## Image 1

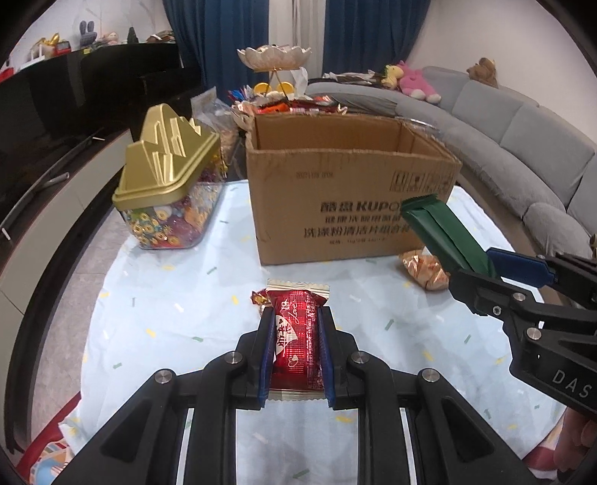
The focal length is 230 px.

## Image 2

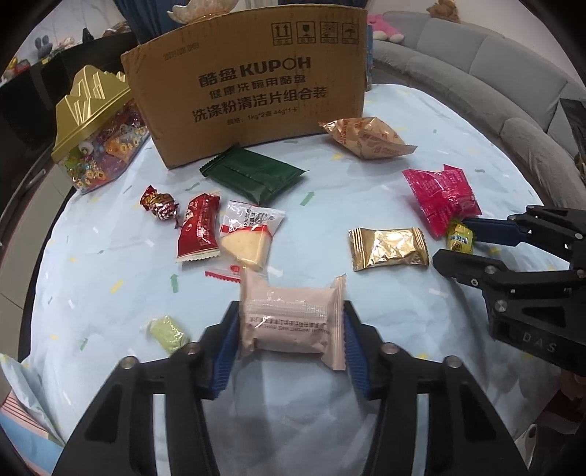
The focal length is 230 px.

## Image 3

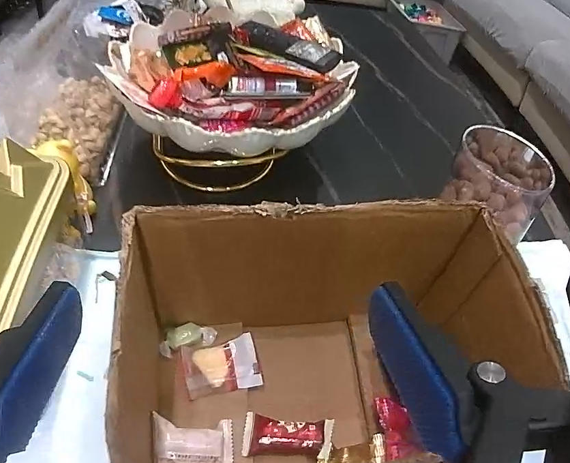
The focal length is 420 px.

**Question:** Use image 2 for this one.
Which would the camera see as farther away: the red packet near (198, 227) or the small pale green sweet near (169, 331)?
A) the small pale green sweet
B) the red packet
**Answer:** B

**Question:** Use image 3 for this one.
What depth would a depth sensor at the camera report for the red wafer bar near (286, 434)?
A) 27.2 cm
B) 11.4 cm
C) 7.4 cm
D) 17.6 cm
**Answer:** A

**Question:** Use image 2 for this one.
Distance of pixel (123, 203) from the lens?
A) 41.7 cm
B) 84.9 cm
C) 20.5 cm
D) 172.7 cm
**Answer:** C

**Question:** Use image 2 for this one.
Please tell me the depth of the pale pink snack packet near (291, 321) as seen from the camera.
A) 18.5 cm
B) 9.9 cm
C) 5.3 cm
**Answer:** B

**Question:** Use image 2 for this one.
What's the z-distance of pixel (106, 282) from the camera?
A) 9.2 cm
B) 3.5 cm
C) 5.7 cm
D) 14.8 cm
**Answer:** D

